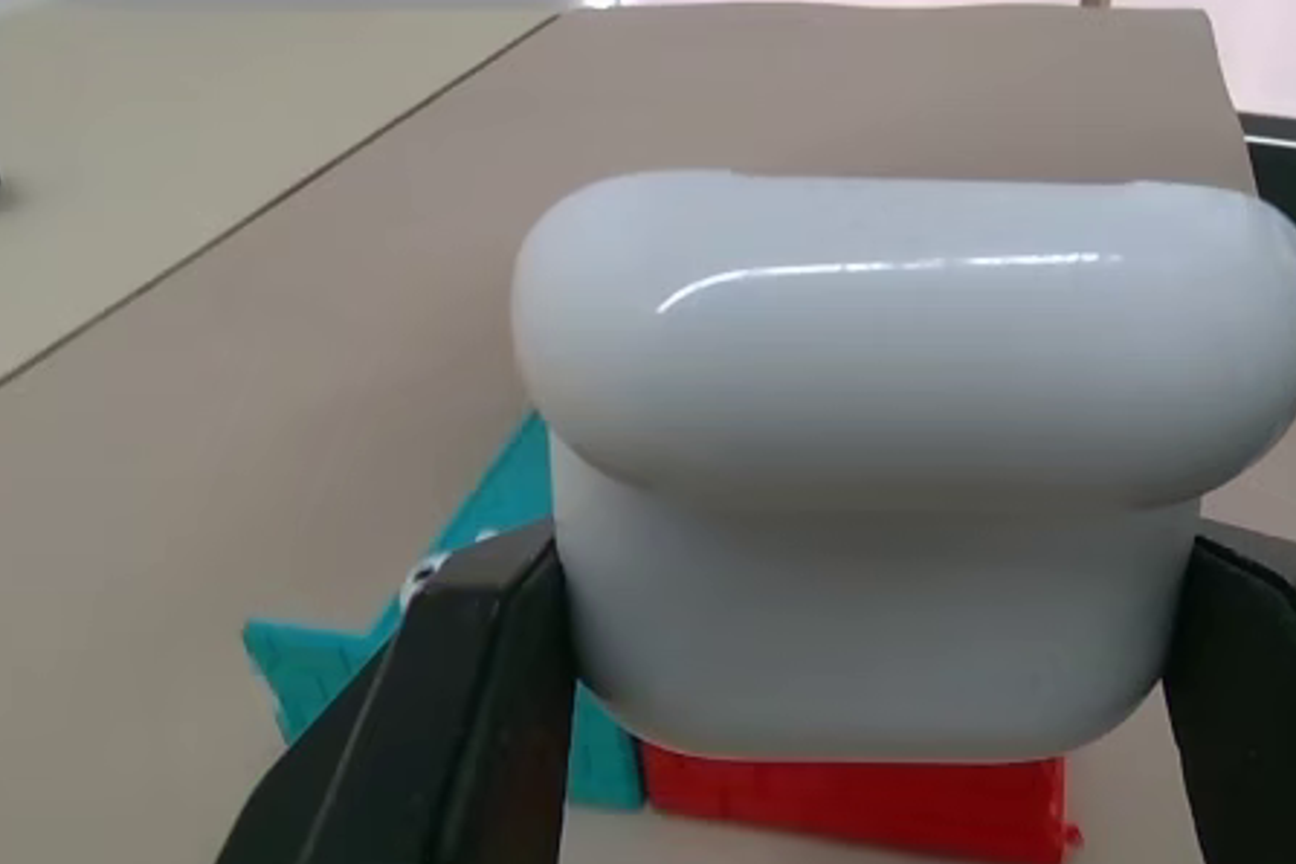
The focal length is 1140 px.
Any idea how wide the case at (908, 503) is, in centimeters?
About 4.8 centimeters.

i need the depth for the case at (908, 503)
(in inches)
About 2.9 inches.

